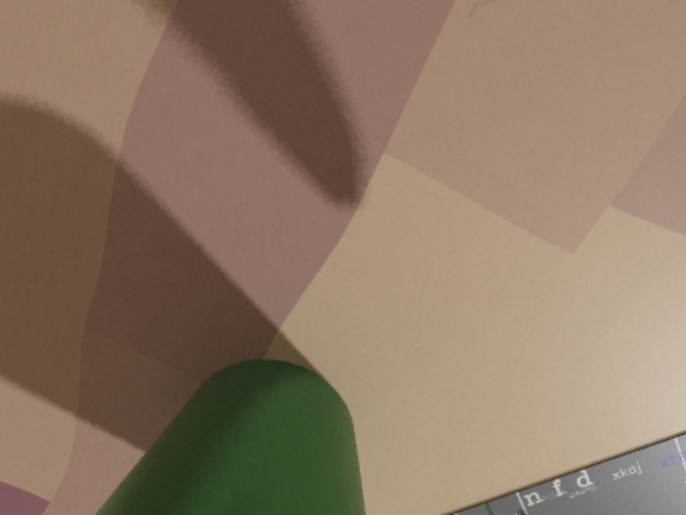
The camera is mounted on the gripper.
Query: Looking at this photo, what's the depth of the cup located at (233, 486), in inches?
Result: roughly 5.6in
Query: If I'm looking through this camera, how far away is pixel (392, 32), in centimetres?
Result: roughly 17.6cm
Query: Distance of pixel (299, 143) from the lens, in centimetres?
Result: roughly 18.6cm
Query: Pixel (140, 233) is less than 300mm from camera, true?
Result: yes
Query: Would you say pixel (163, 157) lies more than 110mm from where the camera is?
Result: yes
